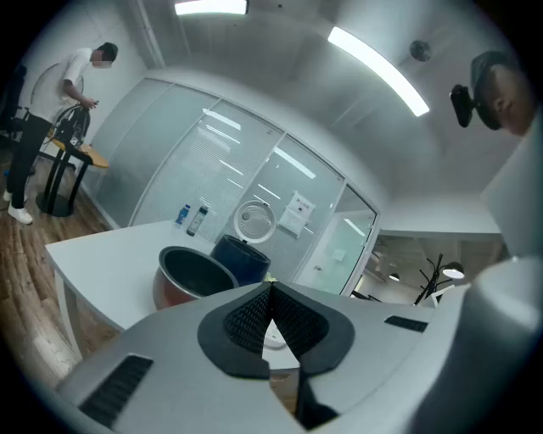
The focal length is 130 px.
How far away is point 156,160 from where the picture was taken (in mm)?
1214

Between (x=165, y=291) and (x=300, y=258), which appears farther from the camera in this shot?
(x=300, y=258)

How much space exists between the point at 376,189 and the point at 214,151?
2.561 m

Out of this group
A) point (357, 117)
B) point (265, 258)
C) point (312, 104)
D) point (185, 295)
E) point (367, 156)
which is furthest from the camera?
point (367, 156)

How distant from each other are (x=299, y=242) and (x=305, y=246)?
0.092 m

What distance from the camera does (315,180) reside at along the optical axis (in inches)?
63.25

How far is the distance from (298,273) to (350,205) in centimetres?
128.8

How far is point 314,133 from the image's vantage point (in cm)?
161.6

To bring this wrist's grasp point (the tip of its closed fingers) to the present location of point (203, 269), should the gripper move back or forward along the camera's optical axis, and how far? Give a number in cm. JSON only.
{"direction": "forward", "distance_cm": 27.7}

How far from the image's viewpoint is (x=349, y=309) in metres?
0.057

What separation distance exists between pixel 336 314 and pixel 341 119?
2.292 m

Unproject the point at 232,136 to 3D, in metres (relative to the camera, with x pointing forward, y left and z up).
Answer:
(1.413, 0.450, 1.035)

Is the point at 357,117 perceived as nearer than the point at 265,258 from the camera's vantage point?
No

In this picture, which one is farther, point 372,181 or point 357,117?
point 372,181

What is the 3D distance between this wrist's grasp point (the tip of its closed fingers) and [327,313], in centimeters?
5.7

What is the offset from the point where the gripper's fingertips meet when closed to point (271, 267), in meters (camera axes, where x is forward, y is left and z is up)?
(1.382, -0.027, -0.536)

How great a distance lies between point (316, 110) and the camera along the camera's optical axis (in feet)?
5.190

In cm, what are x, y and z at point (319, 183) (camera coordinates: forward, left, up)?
(161.7, -67.1, 47.0)

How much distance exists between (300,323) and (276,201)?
1.460 m

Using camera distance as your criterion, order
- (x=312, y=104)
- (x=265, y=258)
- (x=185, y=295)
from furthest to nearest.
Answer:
1. (x=312, y=104)
2. (x=265, y=258)
3. (x=185, y=295)

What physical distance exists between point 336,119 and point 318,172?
2.974 feet

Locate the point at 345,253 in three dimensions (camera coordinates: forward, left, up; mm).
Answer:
(1801, -1198, -552)

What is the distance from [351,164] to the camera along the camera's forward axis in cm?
172.3

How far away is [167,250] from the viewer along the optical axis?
28.9 centimetres

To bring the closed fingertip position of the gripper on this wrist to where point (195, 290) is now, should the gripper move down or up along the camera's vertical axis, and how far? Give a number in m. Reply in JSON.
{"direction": "down", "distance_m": 0.181}

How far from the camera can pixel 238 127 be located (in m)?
1.430

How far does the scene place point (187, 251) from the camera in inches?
14.29
